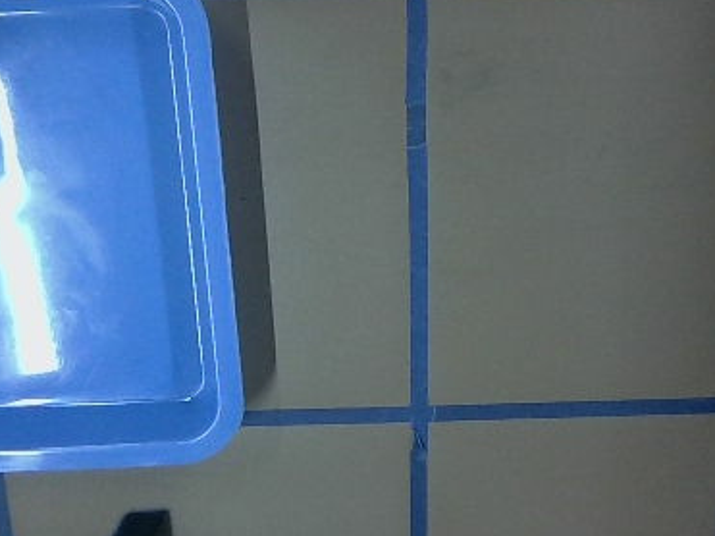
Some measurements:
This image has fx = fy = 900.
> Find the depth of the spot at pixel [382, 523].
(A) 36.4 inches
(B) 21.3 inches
B
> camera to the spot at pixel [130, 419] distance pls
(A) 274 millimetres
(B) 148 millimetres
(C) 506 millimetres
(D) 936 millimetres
C
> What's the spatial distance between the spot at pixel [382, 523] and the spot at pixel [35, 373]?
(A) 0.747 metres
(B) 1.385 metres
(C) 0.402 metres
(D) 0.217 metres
D
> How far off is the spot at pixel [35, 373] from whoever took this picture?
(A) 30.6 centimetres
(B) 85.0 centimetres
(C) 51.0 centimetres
C
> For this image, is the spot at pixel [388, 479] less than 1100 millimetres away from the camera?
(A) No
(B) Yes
B
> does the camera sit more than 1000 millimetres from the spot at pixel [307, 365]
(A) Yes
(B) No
B
